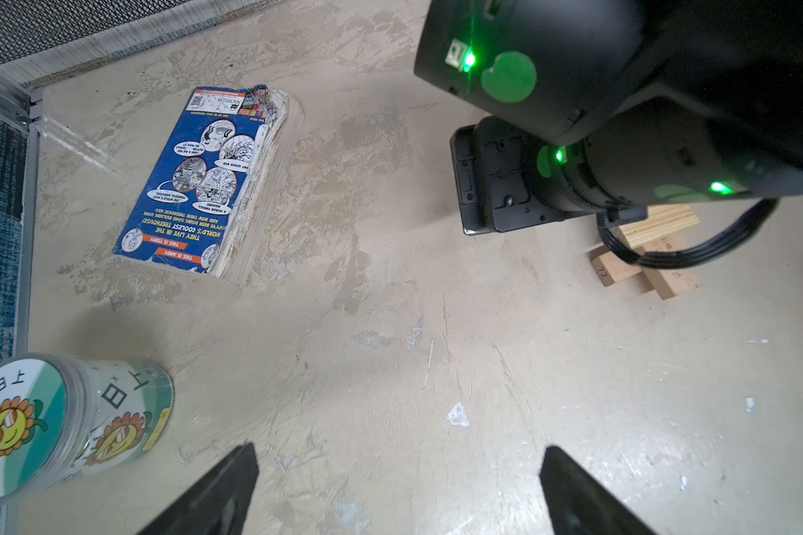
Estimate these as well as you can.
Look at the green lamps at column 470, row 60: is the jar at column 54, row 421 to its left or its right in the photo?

left

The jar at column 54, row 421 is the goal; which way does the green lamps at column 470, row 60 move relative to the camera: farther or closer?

farther

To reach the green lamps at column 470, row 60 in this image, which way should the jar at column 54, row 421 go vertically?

up

